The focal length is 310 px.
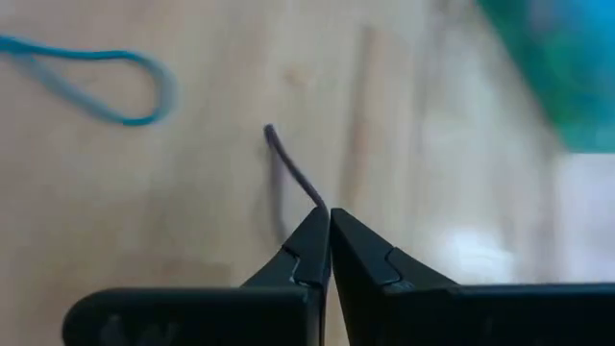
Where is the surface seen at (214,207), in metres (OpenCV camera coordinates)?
(-0.037, 0.014, 0.127)

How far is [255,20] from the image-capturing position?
14.5cm

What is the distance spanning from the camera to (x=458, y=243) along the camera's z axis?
7.04 inches

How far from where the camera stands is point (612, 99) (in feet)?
0.643

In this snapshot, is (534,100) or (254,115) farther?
(534,100)

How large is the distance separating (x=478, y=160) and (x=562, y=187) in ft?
0.296

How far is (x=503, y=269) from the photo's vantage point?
0.191 m

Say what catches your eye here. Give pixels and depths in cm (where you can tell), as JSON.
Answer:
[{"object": "bin", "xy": [563, 71], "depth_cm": 20.4}, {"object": "thin dark rubber band", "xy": [294, 168]}]

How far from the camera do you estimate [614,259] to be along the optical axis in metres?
0.242

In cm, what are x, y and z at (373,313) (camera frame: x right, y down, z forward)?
(1.4, 3.0, 6.5)

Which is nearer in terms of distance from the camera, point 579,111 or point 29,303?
point 29,303

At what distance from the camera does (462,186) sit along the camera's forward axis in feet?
0.610

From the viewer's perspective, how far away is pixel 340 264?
0.088m

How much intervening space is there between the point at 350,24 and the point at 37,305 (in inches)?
7.01

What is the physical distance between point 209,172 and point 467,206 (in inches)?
5.84

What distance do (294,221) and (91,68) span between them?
99 millimetres

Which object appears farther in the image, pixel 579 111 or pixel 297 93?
pixel 579 111

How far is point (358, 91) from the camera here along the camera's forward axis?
16.4cm
